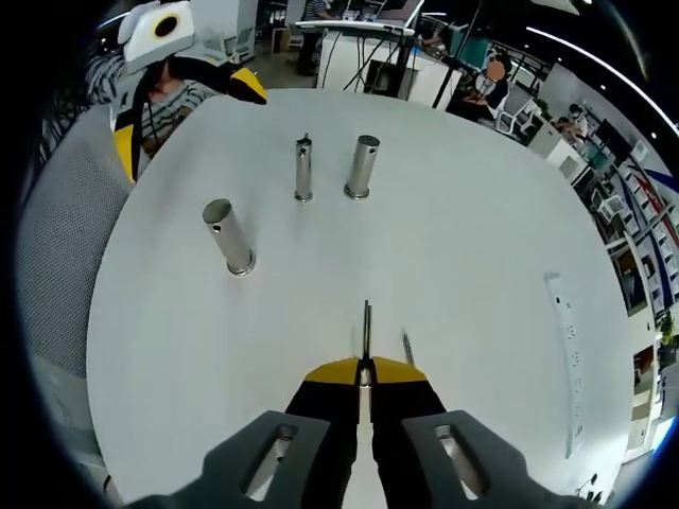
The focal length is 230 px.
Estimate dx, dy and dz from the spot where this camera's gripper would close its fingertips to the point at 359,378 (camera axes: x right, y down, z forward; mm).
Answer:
(-1, -10, -38)

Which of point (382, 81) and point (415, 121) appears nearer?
point (415, 121)

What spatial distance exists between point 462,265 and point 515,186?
27.1 cm

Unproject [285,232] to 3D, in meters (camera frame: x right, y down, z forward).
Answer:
(-0.058, -0.023, 0.189)

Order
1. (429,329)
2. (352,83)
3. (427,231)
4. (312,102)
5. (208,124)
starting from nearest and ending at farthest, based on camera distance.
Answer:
(429,329), (427,231), (208,124), (312,102), (352,83)

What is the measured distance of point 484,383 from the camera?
0.497 ft

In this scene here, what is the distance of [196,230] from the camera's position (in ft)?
0.570

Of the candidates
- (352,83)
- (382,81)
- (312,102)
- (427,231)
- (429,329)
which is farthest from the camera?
(382,81)

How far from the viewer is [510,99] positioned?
1.394m

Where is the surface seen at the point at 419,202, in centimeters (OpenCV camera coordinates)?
(7.5, -6.4, 23.8)

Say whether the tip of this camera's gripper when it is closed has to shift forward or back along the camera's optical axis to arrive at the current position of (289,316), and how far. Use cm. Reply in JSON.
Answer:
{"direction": "forward", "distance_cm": 3.1}

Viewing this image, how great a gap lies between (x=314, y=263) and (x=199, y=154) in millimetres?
230

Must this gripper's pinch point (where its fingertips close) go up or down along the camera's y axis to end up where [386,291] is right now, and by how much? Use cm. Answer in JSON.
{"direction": "up", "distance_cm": 3.6}

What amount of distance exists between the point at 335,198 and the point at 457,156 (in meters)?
0.244

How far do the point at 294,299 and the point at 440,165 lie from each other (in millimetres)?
270

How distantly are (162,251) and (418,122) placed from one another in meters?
0.444

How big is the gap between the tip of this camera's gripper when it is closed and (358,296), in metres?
0.058

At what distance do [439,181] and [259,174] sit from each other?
0.222 m

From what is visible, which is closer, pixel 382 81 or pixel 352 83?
pixel 352 83

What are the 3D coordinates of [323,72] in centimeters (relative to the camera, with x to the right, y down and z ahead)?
(-24.7, -154.0, 136.5)

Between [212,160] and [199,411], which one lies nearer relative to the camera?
[199,411]

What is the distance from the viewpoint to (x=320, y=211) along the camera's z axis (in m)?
0.207

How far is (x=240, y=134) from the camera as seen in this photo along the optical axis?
25.4cm

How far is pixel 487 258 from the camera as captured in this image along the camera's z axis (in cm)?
21.9

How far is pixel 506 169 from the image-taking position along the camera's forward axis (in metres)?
0.353

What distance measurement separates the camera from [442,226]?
0.228m

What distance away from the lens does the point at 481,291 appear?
197 mm
